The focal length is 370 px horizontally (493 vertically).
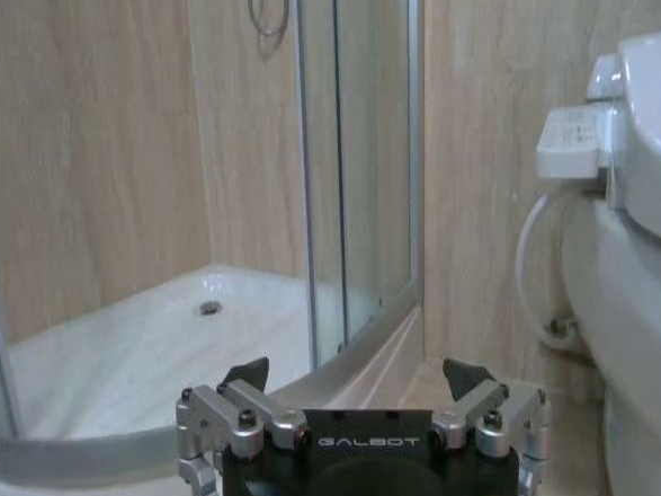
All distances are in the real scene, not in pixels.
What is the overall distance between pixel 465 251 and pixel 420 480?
0.855 meters

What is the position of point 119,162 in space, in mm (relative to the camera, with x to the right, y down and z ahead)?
(-650, -197, 1142)

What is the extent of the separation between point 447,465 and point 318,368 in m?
0.576

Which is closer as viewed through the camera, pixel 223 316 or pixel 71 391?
pixel 71 391

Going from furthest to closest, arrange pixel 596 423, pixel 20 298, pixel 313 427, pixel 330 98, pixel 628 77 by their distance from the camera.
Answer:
1. pixel 20 298
2. pixel 596 423
3. pixel 330 98
4. pixel 628 77
5. pixel 313 427

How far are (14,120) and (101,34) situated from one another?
0.991ft

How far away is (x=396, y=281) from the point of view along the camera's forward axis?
916 mm

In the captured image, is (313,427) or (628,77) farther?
(628,77)

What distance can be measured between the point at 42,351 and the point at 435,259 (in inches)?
40.53

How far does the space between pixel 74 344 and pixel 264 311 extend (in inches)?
19.96

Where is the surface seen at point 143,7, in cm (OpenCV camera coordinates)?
(-58.9, -56.9, 116.3)

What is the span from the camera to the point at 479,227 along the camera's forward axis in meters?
0.887

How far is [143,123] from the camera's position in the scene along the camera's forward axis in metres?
1.191

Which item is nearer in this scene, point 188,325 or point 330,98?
point 330,98

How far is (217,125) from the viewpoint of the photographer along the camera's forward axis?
4.175 feet

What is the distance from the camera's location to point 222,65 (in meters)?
1.228

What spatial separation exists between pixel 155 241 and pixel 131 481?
0.820 meters

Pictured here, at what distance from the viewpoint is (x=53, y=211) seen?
99.4 cm

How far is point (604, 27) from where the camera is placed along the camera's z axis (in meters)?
0.708

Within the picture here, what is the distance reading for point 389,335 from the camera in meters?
0.872

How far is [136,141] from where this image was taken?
1.178 metres

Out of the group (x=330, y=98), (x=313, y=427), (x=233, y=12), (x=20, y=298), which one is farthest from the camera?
(x=233, y=12)

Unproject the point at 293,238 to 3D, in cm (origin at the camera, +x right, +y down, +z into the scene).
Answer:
(-11.8, -2.3, 117.4)
